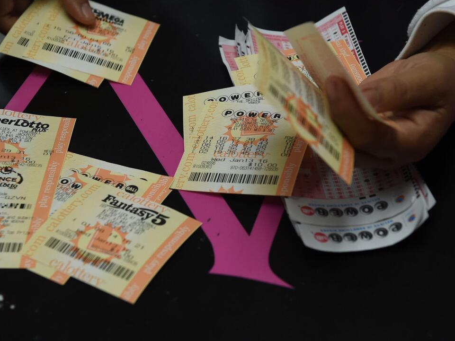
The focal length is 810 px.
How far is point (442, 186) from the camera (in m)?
0.525
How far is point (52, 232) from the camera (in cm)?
50.2
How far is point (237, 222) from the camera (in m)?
0.511
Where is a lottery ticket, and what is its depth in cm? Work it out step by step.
Pixel: (108, 240)
Edges: (26, 243), (193, 231)
Span in pixels = √((193 − 26)² + (243 − 231)²) = 167 px
Real span ≈ 10.4 cm
Depth = focal length × real span ÷ span in pixels = 810 × 10.4 ÷ 167 = 50.4 cm
